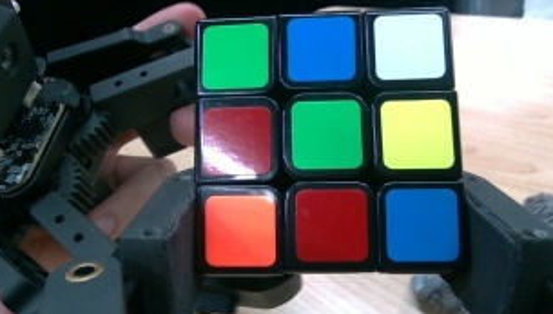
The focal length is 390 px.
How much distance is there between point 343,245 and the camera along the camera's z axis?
82 mm

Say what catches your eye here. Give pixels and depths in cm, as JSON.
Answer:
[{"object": "cube", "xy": [327, 138], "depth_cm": 8.6}]

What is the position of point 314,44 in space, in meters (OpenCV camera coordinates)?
(0.009, -0.025, 0.089)

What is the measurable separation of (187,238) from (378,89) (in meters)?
0.052

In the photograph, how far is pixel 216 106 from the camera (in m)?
0.091

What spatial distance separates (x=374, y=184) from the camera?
0.085m

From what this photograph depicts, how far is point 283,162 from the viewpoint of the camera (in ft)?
0.287

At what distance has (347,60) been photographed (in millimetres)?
87

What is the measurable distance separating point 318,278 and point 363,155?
161 millimetres

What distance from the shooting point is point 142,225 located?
0.235 feet

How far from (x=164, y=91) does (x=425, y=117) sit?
10.3cm

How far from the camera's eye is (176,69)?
151 mm

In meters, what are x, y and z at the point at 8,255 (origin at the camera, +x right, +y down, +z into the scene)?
(-0.082, 0.030, 0.121)

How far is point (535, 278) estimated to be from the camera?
2.62 inches

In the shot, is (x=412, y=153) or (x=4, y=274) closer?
(x=412, y=153)

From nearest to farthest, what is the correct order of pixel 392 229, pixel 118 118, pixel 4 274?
1. pixel 392 229
2. pixel 4 274
3. pixel 118 118

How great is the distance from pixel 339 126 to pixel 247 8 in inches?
50.77

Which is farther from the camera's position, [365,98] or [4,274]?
[4,274]
